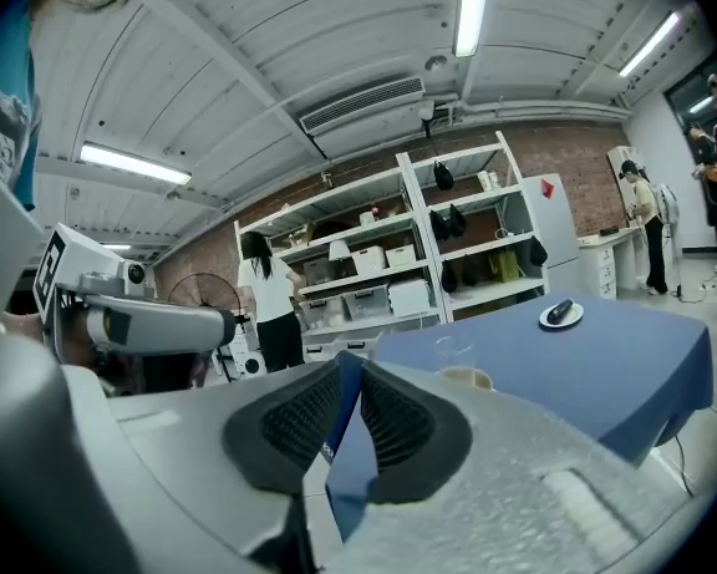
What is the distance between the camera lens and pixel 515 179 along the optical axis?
130.2 cm

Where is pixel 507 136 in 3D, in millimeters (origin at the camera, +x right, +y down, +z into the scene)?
(1958, -1883, 1614)

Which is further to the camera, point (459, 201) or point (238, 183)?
point (238, 183)

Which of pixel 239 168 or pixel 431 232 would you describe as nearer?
pixel 431 232

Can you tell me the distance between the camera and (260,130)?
1.523 meters

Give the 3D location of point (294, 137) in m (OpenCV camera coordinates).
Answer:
(-0.780, -1.819, 1.819)

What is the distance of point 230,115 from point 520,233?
9.574 ft

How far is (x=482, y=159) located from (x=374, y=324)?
6.403ft

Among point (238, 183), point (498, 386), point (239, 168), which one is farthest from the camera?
point (238, 183)

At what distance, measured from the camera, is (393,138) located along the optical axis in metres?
1.870

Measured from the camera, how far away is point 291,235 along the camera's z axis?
6.077ft

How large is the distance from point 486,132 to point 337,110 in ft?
6.212

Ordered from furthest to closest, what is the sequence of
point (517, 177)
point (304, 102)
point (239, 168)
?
1. point (239, 168)
2. point (304, 102)
3. point (517, 177)

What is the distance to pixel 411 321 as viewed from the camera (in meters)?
1.647

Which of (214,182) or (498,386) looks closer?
(498,386)

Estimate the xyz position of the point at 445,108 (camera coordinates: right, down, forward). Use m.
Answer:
(0.964, -1.888, 1.419)

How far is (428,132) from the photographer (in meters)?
1.500

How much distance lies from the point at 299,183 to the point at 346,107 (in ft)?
4.163

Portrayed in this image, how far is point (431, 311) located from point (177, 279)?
16.799 ft

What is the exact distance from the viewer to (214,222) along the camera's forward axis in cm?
264.6

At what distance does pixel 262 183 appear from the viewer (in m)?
2.506

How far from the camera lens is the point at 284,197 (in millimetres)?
2409

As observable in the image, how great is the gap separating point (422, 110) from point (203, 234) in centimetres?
407.8
